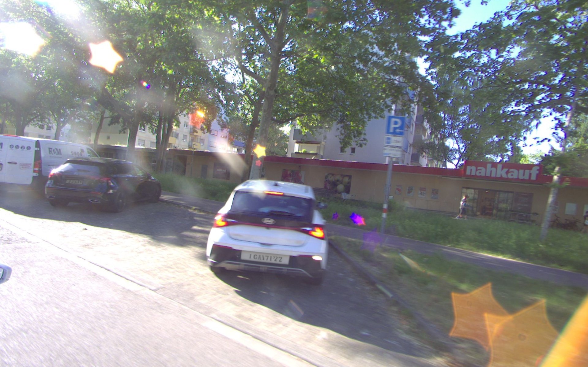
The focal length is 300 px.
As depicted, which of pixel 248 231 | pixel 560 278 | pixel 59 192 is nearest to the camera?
pixel 248 231

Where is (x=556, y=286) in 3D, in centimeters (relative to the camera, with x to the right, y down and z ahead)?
(464, 163, 537)

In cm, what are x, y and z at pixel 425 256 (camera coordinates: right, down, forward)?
(288, 138, 671)

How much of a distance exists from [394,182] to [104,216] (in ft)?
84.8

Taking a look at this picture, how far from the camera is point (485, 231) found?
33.4ft

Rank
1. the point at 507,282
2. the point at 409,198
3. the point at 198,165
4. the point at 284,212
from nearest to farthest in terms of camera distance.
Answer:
the point at 284,212 → the point at 507,282 → the point at 409,198 → the point at 198,165

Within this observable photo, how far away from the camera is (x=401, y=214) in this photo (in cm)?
1536

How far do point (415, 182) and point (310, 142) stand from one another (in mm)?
12705

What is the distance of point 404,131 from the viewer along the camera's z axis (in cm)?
669

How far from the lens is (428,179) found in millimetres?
27738

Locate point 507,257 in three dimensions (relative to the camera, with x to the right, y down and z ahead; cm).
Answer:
(538, 161, 768)

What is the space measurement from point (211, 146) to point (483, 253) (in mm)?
69861

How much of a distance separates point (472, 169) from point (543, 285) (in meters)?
21.6

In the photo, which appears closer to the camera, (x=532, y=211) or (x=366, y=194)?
(x=532, y=211)

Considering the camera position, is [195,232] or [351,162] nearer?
[195,232]

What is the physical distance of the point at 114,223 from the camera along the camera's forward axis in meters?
7.42

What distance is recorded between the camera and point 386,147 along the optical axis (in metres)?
6.72

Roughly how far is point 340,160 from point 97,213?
28515mm

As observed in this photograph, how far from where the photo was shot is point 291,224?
418cm

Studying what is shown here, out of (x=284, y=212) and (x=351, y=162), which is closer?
(x=284, y=212)

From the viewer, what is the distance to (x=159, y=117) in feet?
120

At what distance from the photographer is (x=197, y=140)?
223ft

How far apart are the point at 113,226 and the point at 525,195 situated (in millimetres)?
28437
